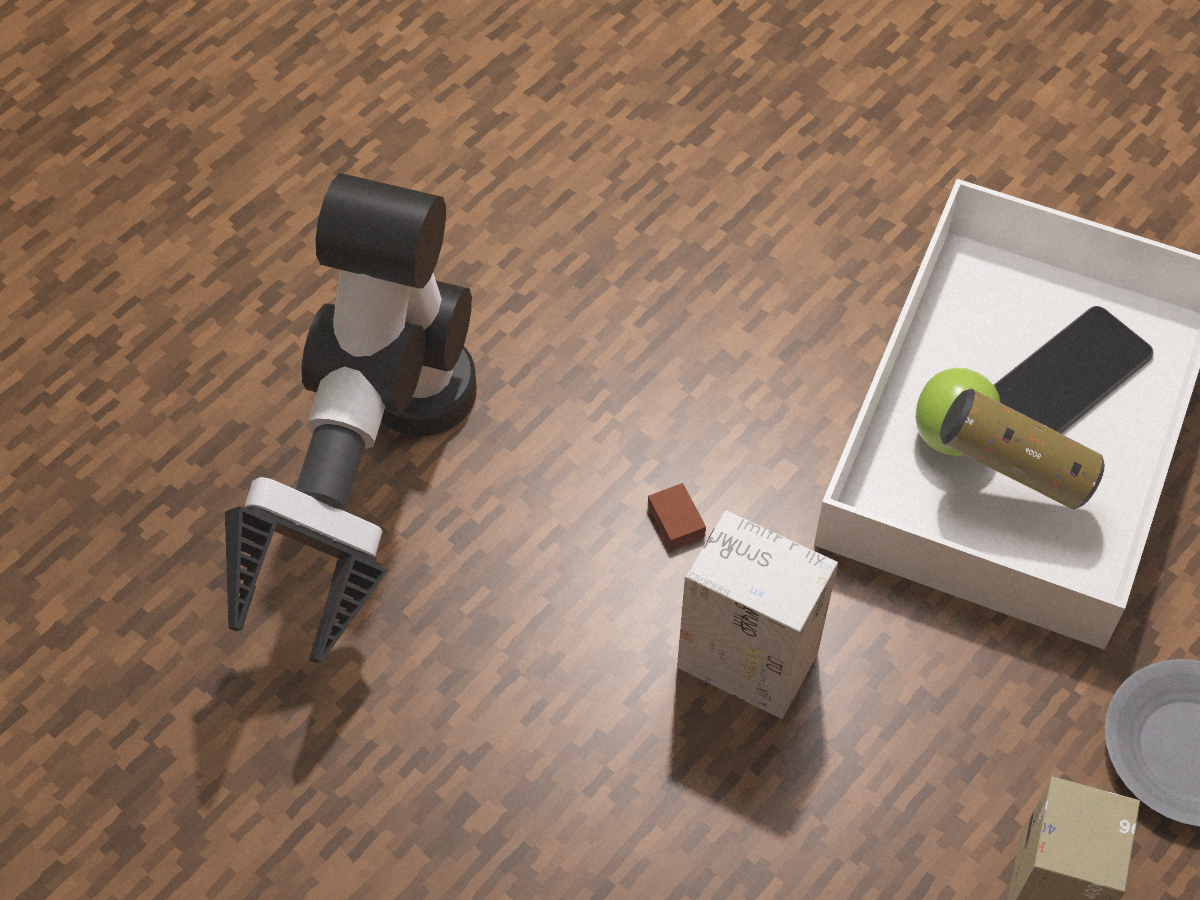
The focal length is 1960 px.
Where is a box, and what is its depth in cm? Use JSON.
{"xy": [1075, 845], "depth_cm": 142.9}
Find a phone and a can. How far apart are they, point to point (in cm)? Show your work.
Phone: at (1074, 370), depth ≈ 179.5 cm
Can: at (1022, 449), depth ≈ 164.7 cm
Offset in the image plane ≈ 10.8 cm
Depth offset = 179.5 - 164.7 = 14.8 cm
Distance = √(offset in the image plane² + depth offset²) = √(10.8² + 14.8²) = 18.3 cm
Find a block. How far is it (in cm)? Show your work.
Position in the image: (676, 516)
Edges: (664, 490), (689, 541)
Size in pixels = √((689 - 664)² + (541 - 490)²) = 57 px
True size ≈ 5.2 cm
Distance from the camera = focal length × true size / size in pixels = 1960 × 5.2 / 57 = 178.8 cm
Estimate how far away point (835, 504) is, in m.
1.644
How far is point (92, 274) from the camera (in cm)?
186.1
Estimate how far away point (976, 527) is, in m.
1.716
